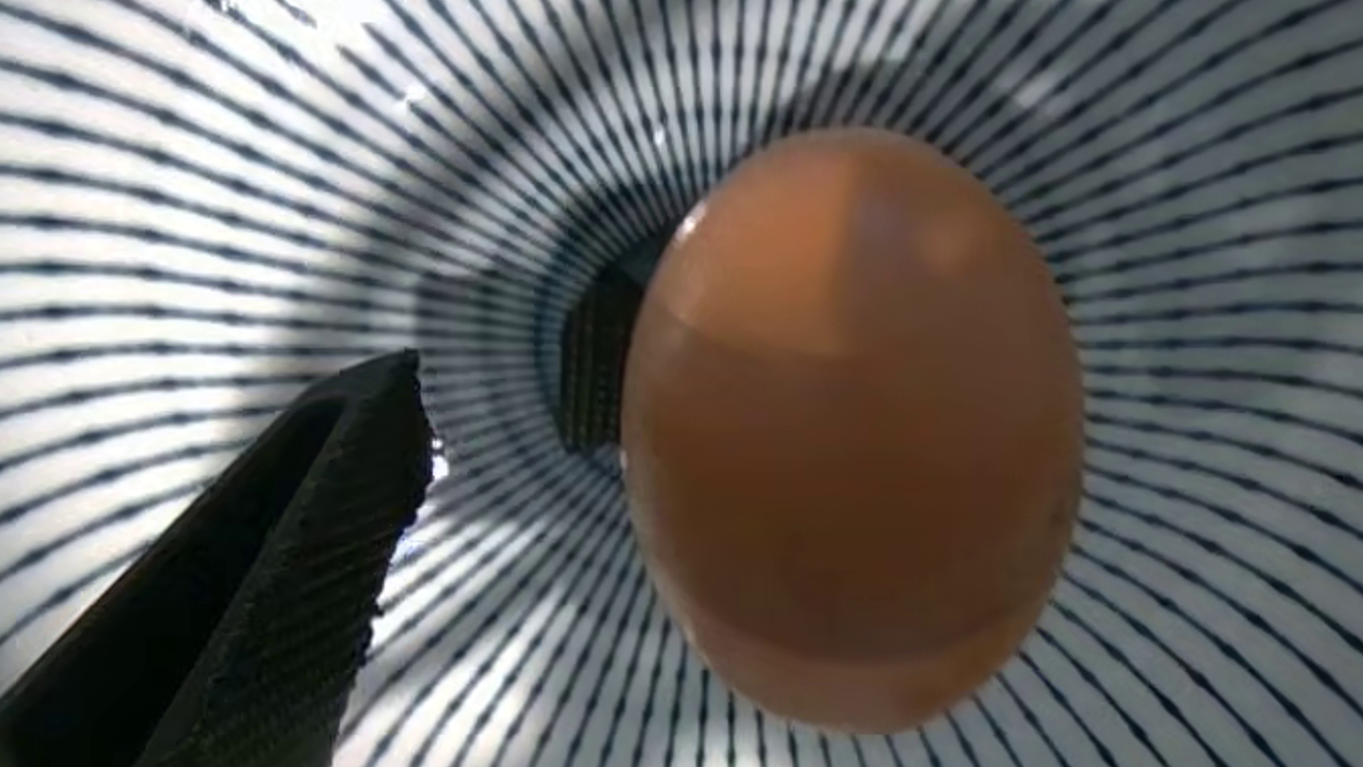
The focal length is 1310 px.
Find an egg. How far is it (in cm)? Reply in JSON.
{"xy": [852, 432], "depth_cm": 10.9}
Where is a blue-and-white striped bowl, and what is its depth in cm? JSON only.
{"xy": [5, 65], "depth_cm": 11.8}
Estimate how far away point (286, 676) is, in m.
0.092
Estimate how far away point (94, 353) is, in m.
0.132
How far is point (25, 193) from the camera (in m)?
0.123
